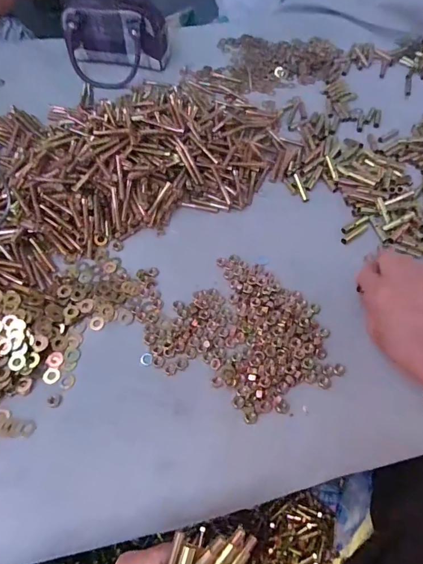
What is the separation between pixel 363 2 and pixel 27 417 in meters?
0.991

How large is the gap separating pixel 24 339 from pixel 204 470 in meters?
0.235

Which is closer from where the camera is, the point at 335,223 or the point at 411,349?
the point at 411,349

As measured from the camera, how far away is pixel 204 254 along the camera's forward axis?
515mm

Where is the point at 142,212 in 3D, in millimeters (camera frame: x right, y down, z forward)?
(-93, -94, 538)

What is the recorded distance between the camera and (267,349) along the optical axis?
43.6 centimetres

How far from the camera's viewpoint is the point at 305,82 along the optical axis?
744 mm

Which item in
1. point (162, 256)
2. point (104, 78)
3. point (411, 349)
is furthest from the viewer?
point (104, 78)

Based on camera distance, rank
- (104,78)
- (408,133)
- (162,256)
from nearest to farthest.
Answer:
(162,256) < (408,133) < (104,78)

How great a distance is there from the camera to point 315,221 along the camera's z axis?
0.554 metres

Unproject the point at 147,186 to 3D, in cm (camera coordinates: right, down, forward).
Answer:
(-8.8, -13.1, 54.9)

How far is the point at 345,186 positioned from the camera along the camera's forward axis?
22.71 inches

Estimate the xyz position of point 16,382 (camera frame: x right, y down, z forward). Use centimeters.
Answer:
(-20.1, 10.3, 41.4)

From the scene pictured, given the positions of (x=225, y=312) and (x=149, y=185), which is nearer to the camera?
(x=225, y=312)

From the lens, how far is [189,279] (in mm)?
494

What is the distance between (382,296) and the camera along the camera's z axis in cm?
39.1

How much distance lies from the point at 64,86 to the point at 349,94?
22.03 inches

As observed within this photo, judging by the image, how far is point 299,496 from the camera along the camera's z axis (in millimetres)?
746

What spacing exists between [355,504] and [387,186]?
605 mm

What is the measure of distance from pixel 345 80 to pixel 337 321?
0.542 meters

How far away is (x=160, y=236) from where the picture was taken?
54.0 centimetres

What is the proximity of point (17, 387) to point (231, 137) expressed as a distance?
0.447 metres

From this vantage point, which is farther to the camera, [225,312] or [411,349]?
[225,312]
